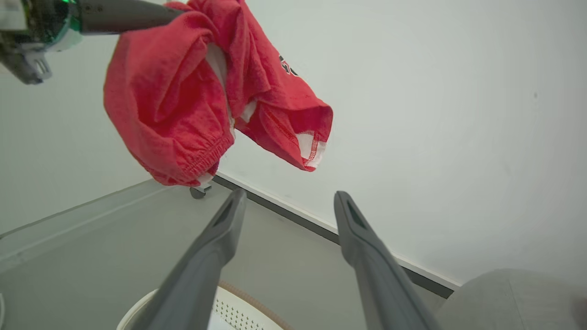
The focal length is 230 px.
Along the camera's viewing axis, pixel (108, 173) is 70.7cm out.
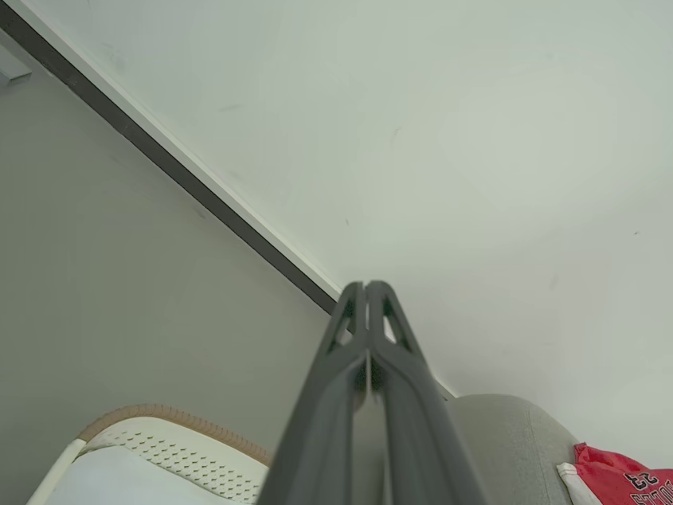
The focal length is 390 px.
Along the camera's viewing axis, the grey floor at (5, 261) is 46.6cm out.
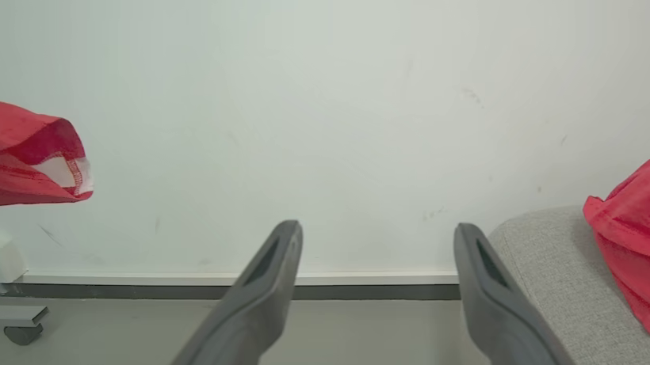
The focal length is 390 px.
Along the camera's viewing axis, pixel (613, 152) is 60.1cm out.
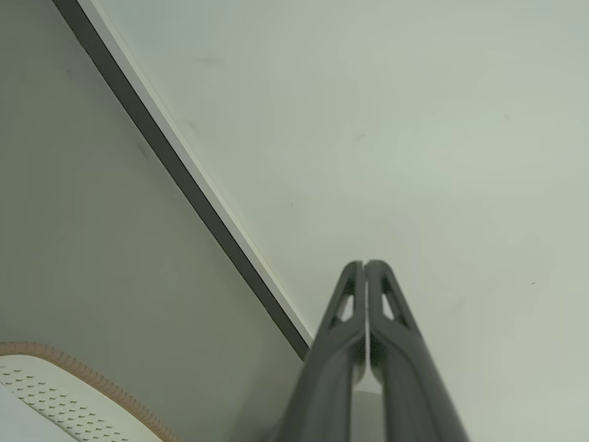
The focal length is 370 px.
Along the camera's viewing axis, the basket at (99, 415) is 40.2cm out.
